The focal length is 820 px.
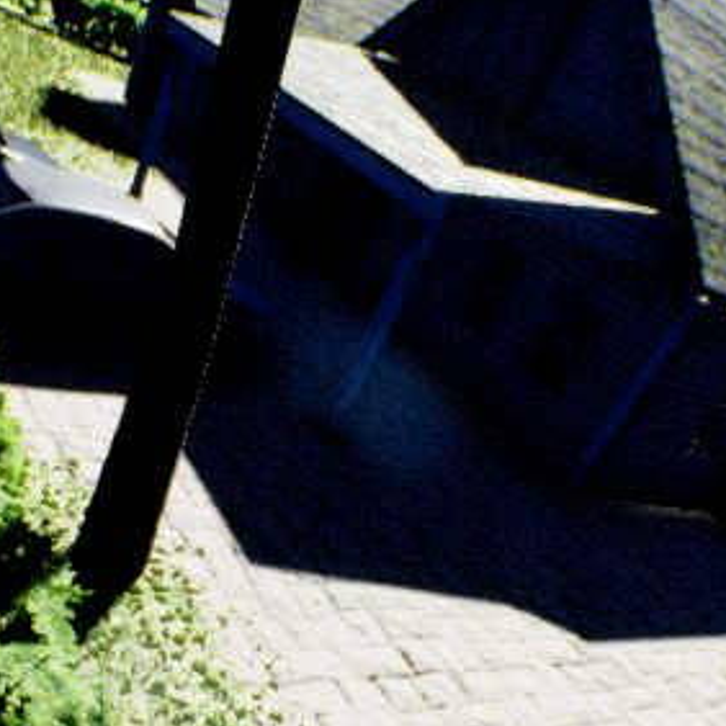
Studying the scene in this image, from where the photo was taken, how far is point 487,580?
30.4ft

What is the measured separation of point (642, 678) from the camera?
8846 millimetres

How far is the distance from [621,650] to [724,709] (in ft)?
4.17

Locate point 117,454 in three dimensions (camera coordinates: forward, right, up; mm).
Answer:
(6022, -1857, -701)

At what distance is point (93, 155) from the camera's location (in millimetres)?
18541

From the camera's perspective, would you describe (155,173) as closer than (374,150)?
No

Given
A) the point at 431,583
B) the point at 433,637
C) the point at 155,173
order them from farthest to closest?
1. the point at 155,173
2. the point at 431,583
3. the point at 433,637

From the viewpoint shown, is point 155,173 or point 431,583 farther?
point 155,173

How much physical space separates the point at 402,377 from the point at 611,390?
3.51 meters

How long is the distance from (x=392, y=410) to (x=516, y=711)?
6.21 meters

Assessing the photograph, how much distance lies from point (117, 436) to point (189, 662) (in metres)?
1.81

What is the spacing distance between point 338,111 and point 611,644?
7.78 m

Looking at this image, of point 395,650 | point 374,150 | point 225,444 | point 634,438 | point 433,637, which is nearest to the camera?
point 395,650

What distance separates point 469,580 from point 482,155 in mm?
5880

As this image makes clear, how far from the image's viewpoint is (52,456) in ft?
24.7

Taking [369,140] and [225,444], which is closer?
[225,444]

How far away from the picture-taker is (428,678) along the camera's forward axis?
279 inches

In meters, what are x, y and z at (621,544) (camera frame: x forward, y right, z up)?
(12.15, 3.73, -2.72)

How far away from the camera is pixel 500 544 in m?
10.3

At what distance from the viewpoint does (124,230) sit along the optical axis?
9.54m

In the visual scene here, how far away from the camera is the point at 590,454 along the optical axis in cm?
1271

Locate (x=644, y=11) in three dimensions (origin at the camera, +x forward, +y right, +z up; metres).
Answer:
(13.10, 3.79, 4.64)

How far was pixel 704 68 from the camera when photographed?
1364cm
